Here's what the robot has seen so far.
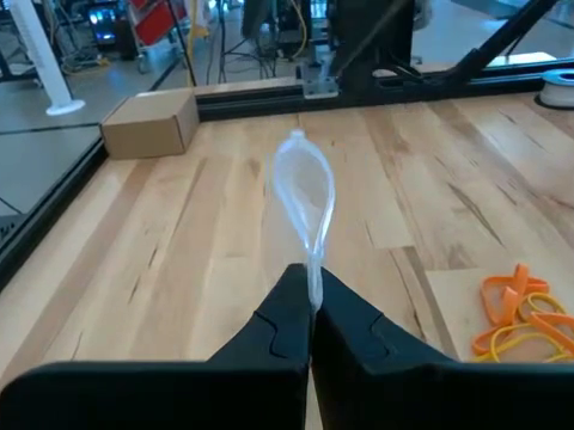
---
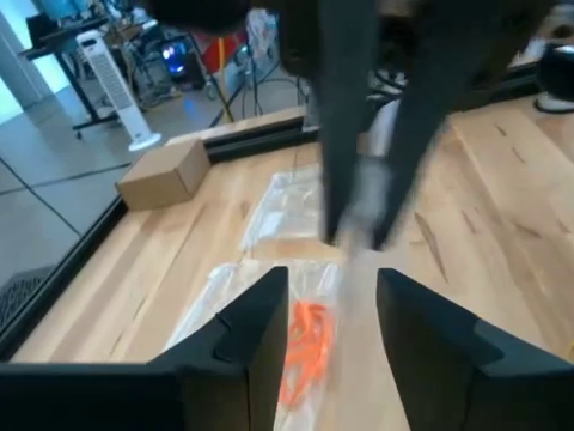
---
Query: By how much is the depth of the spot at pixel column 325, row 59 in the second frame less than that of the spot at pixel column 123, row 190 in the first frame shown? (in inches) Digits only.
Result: 13.8
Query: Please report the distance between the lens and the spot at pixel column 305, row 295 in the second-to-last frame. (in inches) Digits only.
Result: 3.3
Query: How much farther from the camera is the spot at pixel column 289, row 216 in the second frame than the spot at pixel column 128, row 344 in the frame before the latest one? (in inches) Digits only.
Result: 7.1
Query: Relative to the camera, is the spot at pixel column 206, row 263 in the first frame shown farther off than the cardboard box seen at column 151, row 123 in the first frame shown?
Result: No.
